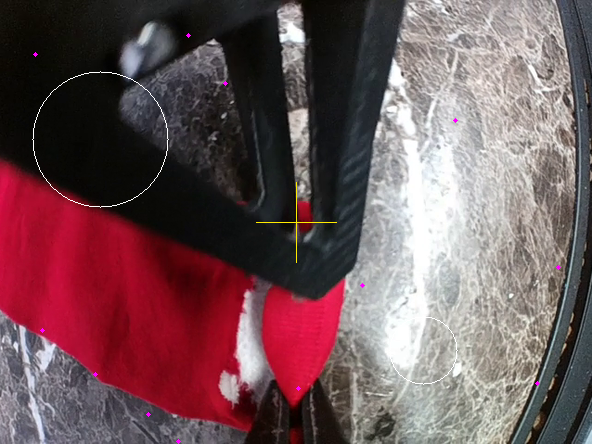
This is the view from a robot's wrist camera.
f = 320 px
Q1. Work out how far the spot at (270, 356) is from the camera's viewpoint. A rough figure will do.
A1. 8 cm.

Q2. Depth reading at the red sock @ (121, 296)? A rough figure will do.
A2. 10 cm.

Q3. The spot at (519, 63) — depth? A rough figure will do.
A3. 11 cm.

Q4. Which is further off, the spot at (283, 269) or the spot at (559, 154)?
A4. The spot at (559, 154).

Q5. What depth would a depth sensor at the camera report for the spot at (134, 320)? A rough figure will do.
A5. 10 cm.

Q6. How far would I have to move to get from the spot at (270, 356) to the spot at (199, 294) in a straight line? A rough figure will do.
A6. 3 cm.

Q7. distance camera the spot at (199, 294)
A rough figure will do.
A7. 10 cm.

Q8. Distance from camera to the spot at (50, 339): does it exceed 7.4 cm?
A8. Yes.

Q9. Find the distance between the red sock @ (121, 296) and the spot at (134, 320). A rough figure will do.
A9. 1 cm.

